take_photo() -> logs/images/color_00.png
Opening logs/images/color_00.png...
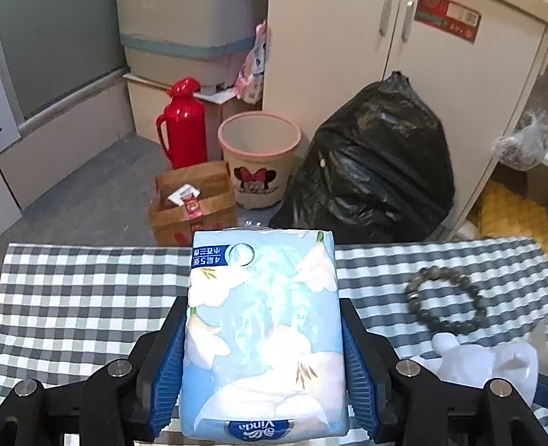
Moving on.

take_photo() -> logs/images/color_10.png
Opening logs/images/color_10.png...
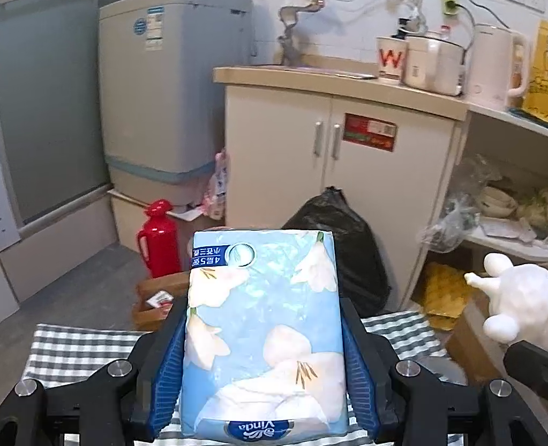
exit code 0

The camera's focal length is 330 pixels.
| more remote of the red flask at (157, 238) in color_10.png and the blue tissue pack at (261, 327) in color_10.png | The red flask. |
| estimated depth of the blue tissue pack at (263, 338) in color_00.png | 9.8cm. |
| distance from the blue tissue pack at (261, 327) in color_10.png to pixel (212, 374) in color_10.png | 2.1cm. |
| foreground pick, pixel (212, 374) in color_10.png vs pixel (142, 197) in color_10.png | Pixel (212, 374) in color_10.png. |
